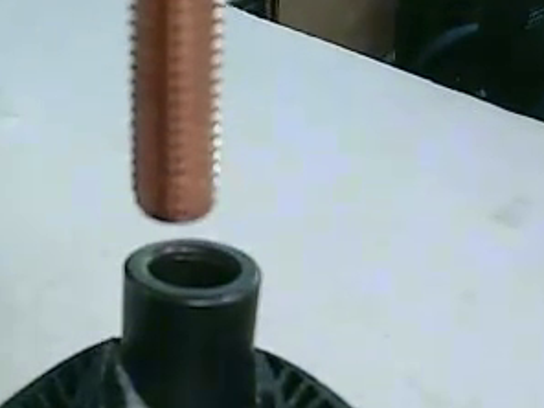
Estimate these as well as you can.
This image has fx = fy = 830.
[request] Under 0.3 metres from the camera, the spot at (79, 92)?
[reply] No.
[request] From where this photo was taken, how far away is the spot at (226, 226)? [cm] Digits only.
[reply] 34.7
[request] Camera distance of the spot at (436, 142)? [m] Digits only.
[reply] 0.431
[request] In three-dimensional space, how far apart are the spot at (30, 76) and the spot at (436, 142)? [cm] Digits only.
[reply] 21.5
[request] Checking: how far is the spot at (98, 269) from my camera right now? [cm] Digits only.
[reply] 31.5
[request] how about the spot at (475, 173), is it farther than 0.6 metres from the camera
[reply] No.
